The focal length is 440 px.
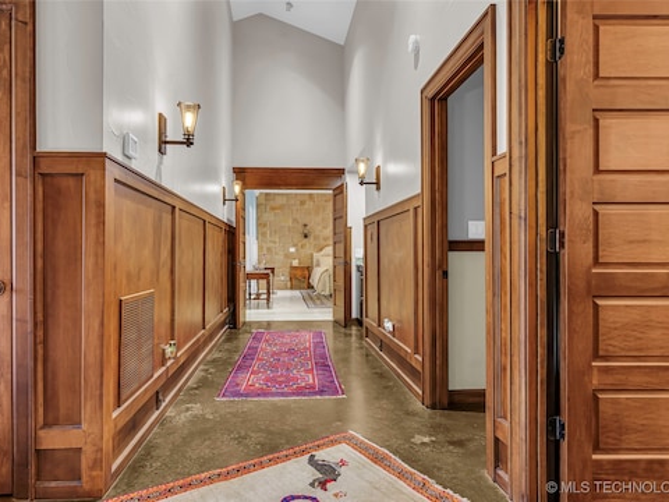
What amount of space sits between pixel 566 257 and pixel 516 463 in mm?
846

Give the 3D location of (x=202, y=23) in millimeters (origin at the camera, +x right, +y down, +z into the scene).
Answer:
(-1248, -2151, 4052)

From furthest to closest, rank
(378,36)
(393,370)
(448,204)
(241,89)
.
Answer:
(241,89), (378,36), (393,370), (448,204)

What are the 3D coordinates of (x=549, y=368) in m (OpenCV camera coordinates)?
(0.84, 0.46, 1.76)

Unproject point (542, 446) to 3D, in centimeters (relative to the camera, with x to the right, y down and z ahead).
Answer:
(80, 75, 172)

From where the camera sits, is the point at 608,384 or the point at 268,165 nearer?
the point at 608,384

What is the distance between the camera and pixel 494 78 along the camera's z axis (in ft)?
6.77

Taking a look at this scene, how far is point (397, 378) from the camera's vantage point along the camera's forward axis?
3522mm

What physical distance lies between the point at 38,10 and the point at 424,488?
2554 mm

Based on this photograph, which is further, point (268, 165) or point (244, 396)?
point (268, 165)

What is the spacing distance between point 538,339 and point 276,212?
10313 mm

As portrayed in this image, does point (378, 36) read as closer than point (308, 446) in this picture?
No

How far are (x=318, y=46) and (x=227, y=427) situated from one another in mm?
5831

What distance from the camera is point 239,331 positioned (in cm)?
565

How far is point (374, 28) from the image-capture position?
15.1ft

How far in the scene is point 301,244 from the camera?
11688 millimetres

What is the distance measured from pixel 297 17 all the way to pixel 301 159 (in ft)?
6.71

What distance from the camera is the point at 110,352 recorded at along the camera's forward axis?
185cm

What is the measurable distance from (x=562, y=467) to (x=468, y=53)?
6.48ft

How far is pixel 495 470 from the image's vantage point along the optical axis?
1975 millimetres

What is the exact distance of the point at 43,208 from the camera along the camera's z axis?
1738 millimetres

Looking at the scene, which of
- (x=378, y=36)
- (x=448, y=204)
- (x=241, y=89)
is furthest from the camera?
(x=241, y=89)

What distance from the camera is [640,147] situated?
1.72 meters
